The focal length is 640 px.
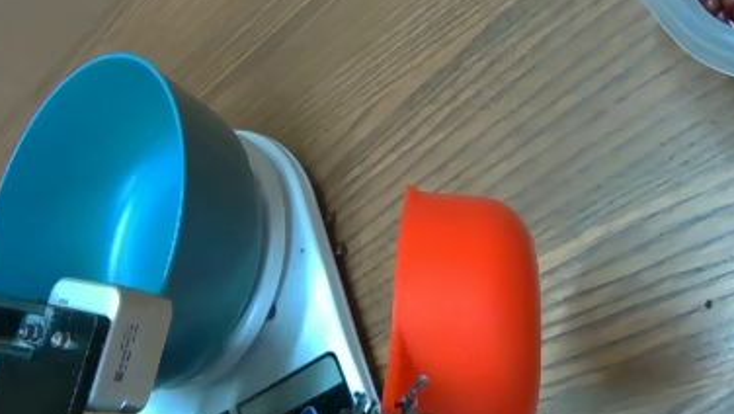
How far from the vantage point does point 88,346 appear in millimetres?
205

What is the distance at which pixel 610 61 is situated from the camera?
264 millimetres

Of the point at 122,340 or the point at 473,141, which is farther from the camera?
the point at 473,141

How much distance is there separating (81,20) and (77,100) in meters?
0.260

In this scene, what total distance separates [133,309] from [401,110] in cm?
16.9

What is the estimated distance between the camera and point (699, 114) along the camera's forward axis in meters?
0.236

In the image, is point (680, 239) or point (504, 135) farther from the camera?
point (504, 135)

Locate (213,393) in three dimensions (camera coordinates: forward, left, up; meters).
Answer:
(0.328, 0.078, -0.095)

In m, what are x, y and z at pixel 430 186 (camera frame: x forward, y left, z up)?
(0.306, -0.031, 0.010)

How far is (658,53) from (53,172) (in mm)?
311

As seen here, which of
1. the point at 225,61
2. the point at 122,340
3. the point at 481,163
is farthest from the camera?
the point at 225,61

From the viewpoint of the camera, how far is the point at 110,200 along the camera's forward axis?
1.227 feet

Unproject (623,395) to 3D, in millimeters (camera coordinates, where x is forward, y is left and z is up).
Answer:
(230, -96, -70)

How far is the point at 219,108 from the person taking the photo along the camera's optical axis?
423 millimetres

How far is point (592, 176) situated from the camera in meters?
0.257

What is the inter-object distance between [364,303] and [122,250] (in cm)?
15.4

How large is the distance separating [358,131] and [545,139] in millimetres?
108

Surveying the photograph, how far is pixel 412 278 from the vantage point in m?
0.120

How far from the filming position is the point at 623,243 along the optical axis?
0.797ft

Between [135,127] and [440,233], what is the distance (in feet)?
0.876

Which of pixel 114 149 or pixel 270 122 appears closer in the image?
pixel 114 149

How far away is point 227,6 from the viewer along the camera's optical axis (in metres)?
0.447

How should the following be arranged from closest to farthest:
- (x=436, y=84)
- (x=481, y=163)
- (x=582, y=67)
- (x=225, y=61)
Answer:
(x=582, y=67), (x=481, y=163), (x=436, y=84), (x=225, y=61)
